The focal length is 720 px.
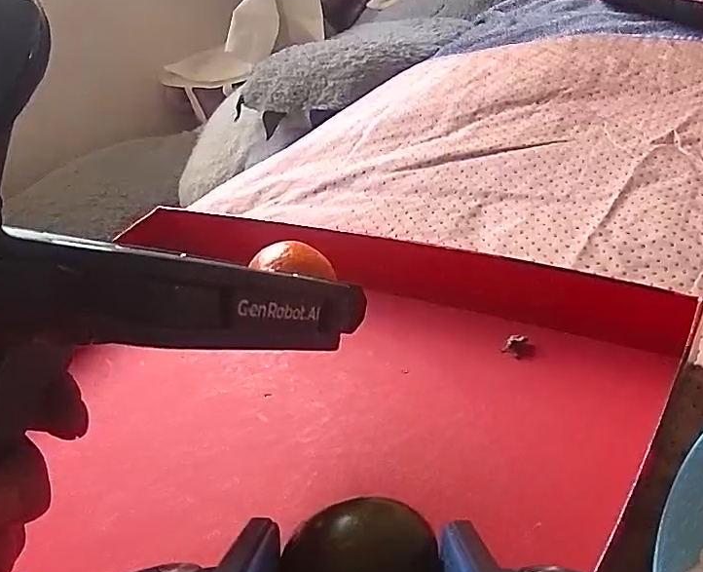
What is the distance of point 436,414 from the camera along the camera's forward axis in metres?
0.303

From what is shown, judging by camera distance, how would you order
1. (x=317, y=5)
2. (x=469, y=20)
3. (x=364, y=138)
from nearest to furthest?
(x=364, y=138), (x=469, y=20), (x=317, y=5)

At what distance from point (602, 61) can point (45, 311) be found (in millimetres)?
523

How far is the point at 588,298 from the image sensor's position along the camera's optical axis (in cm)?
30.9

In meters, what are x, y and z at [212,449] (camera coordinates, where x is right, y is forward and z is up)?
(-0.062, 0.316, -0.073)

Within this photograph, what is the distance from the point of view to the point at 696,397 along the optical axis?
0.274 m

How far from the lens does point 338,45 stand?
1010 millimetres

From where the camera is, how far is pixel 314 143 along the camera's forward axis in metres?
0.556

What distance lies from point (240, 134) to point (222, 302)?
0.923 m

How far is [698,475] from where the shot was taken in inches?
8.79

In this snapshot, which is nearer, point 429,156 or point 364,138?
point 429,156

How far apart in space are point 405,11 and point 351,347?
1.103m

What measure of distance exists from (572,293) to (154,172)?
0.987 meters

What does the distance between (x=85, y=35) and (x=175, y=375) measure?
1.155 metres

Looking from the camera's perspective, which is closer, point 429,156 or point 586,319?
point 586,319

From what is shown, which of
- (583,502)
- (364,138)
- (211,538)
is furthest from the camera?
(364,138)

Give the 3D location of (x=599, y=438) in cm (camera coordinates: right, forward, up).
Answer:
(9.8, 27.0, -5.8)

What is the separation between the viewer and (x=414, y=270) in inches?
14.22

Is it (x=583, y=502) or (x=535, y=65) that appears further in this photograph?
(x=535, y=65)

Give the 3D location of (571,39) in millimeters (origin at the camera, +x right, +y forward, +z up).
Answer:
(195, 610, 225)

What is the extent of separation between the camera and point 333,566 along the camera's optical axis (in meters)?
0.121

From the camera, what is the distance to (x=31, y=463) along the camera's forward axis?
0.590ft

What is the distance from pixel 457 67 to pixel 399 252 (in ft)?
1.015
